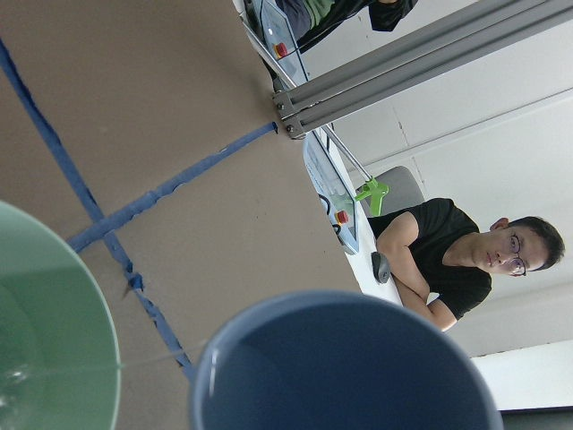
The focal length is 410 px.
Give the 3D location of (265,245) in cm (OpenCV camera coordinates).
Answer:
(-2.3, 3.3, 42.5)

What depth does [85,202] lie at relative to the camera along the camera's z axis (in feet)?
0.789

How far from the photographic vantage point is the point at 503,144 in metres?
2.328

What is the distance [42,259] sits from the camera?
16.4cm

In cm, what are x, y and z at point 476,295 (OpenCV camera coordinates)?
(66.4, 28.7, 145.4)

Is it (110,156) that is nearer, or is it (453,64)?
(110,156)

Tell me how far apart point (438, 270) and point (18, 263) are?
1477 mm

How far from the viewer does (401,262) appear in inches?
53.10

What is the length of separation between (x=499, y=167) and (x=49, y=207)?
2.553 meters

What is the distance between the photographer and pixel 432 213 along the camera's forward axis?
142.4 centimetres

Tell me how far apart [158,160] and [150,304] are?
11.1 cm

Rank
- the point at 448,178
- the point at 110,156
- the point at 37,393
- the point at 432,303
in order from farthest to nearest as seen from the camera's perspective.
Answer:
the point at 448,178 → the point at 432,303 → the point at 110,156 → the point at 37,393

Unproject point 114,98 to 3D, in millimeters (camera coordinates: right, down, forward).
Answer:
(-123, -82, 293)

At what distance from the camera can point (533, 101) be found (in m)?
2.217

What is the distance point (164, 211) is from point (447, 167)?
94.35 inches

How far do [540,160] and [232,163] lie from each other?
2412 mm

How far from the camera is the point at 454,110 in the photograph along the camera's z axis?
7.631ft

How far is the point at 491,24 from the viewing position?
47.3 centimetres

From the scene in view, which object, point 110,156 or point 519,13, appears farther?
point 519,13

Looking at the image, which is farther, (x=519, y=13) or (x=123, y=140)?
(x=519, y=13)

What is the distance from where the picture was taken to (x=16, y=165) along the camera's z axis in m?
0.210

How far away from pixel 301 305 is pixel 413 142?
7.880ft

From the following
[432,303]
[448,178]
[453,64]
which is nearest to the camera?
[453,64]
